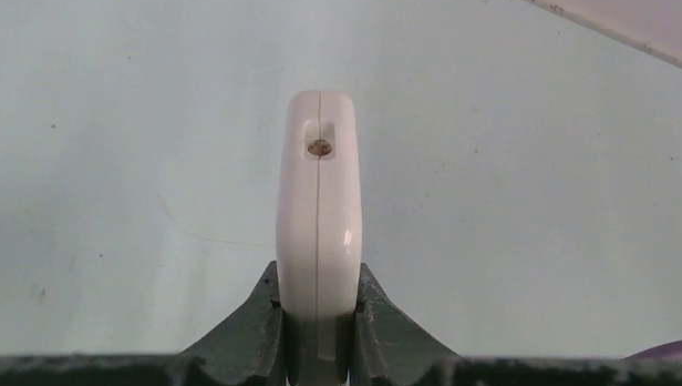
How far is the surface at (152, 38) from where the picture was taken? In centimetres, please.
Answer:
Estimated at 41.5 centimetres.
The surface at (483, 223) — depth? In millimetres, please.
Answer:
Roughly 475 millimetres from the viewpoint.
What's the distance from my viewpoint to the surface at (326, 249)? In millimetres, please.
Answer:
About 89 millimetres from the camera.
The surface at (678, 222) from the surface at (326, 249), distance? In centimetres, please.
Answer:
65.0 centimetres
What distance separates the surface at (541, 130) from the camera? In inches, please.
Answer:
Depth: 21.9 inches.
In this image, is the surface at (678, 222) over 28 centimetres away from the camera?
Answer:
yes
